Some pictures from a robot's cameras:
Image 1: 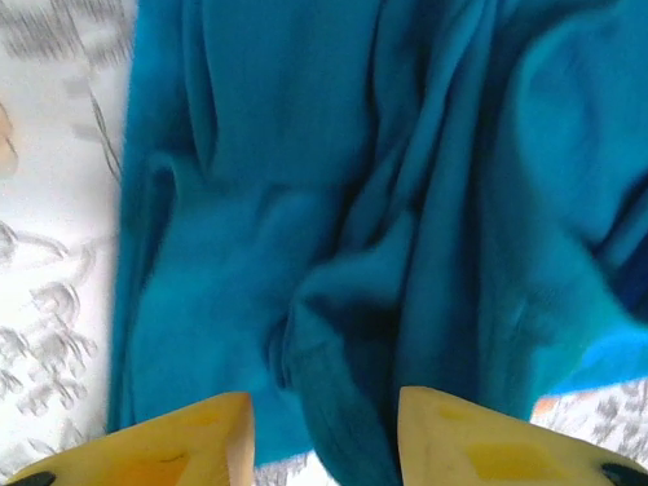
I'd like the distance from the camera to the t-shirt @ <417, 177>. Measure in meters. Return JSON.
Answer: {"value_m": 0.128}
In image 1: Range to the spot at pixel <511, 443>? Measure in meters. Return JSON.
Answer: {"value_m": 0.072}
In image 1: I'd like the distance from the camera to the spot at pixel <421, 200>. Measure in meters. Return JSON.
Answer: {"value_m": 0.130}
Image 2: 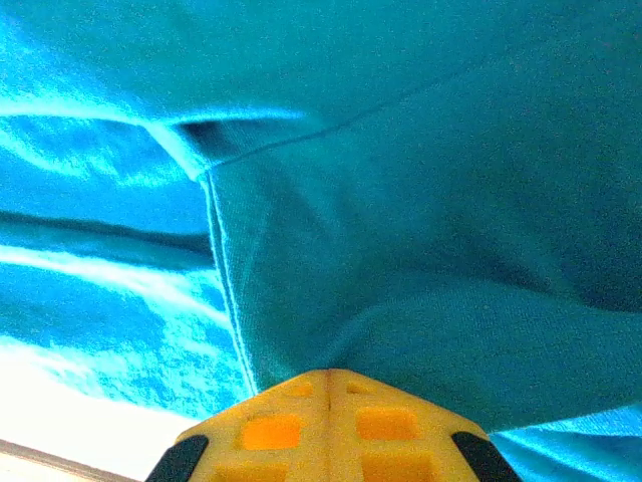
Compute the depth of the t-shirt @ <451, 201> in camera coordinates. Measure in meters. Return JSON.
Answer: {"value_m": 0.118}
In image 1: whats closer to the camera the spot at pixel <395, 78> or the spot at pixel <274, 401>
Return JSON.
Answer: {"value": "spot at pixel <395, 78>"}
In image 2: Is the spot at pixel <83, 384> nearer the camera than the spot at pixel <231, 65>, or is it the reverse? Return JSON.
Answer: {"value": "spot at pixel <231, 65>"}
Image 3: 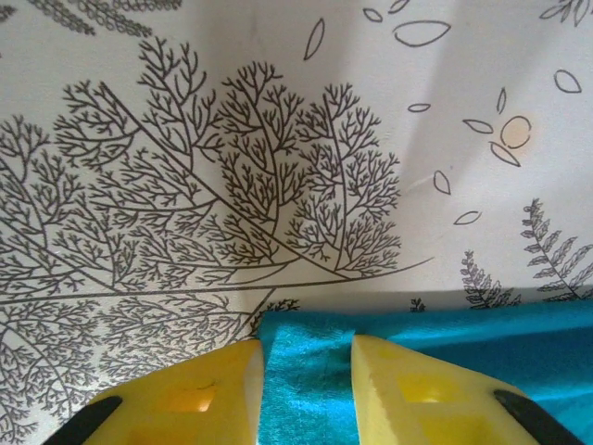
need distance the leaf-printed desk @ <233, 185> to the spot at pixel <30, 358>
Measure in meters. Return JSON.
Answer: {"value_m": 0.064}
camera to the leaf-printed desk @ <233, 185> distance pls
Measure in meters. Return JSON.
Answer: {"value_m": 0.076}
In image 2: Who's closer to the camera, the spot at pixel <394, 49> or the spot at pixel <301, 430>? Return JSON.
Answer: {"value": "spot at pixel <301, 430>"}
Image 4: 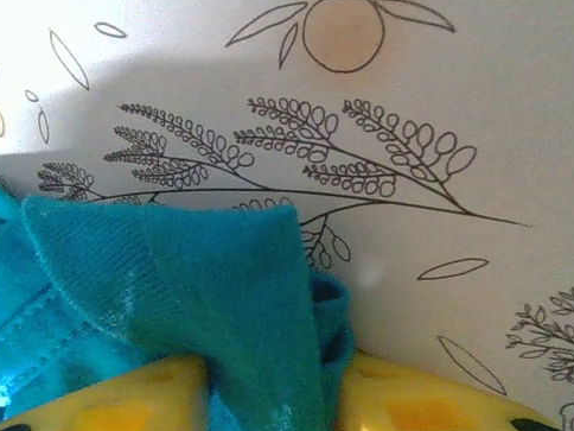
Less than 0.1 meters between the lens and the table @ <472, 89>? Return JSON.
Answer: {"value": true}
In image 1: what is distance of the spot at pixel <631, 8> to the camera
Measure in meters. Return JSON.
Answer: {"value_m": 0.141}
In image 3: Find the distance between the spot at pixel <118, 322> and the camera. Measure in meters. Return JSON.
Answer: {"value_m": 0.084}
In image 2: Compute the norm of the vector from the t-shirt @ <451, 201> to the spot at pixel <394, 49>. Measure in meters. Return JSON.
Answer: {"value_m": 0.046}
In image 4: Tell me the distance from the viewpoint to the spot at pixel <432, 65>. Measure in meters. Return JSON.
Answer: {"value_m": 0.060}
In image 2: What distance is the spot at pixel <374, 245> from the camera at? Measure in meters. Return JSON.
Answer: {"value_m": 0.120}
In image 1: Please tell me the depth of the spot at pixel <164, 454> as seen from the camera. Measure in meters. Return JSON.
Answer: {"value_m": 0.072}
